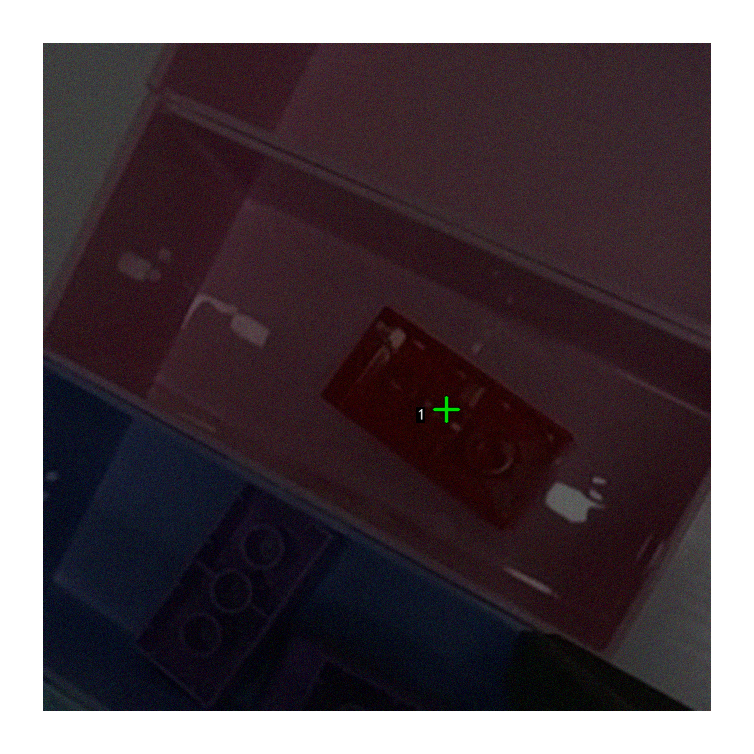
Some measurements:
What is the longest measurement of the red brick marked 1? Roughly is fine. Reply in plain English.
The real-world length of the red brick marked 1 comes to approximately 7 centimeters.
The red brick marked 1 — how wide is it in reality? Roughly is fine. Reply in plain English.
The red brick marked 1 measures 3 centimeters across.
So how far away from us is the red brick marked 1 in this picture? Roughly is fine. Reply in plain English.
Along the camera's viewing axis, the red brick marked 1 is 30 centimeters out.
